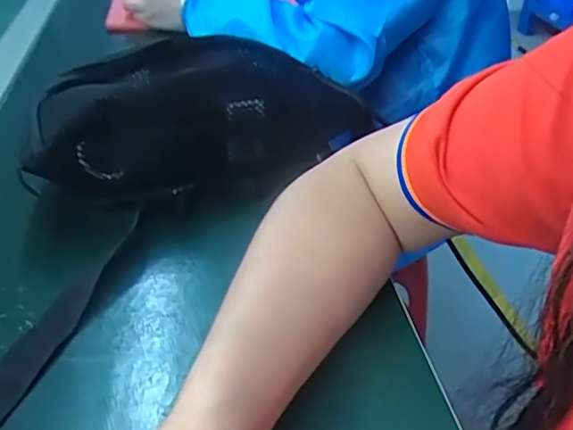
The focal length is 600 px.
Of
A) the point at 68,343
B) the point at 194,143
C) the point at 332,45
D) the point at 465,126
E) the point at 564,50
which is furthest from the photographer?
the point at 332,45

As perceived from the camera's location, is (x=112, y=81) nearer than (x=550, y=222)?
No

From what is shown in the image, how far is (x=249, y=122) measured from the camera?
0.469 metres

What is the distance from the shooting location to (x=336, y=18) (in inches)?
24.11

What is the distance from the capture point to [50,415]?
29.4cm

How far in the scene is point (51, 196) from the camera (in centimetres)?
41.1

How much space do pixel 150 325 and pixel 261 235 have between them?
0.275 feet

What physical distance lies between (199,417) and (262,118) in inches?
11.61

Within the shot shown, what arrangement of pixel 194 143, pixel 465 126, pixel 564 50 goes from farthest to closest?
pixel 194 143
pixel 465 126
pixel 564 50

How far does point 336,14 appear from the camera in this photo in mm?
611

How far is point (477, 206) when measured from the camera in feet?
0.947

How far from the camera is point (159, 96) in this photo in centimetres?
44.9

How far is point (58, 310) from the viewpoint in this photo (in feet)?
1.157

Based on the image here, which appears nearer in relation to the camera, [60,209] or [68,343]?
[68,343]

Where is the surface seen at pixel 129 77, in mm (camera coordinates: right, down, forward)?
(-119, -105, 455)

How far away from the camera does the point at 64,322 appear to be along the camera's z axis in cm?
34.1

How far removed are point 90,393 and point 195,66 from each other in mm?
271

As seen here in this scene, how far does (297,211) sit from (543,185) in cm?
13.2

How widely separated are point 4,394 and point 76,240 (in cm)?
14.2

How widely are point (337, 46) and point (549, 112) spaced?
0.376m

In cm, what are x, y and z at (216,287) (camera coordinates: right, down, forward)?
(-4.4, 4.5, 37.2)

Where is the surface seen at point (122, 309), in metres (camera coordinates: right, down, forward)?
(-0.098, 0.056, 0.357)
